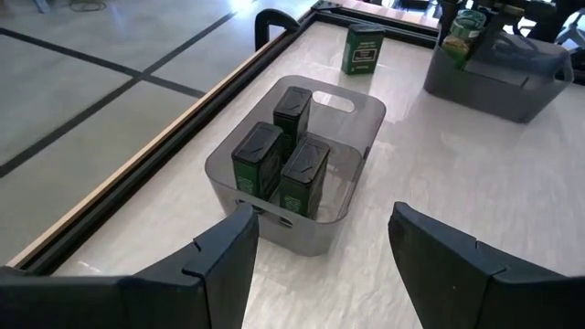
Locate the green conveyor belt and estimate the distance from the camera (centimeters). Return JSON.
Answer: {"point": null, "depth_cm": null}
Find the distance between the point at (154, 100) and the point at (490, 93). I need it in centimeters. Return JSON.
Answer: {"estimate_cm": 184.5}
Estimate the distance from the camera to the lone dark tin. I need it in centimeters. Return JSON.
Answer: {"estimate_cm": 51.5}
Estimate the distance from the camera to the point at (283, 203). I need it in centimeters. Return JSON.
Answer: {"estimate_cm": 29.8}
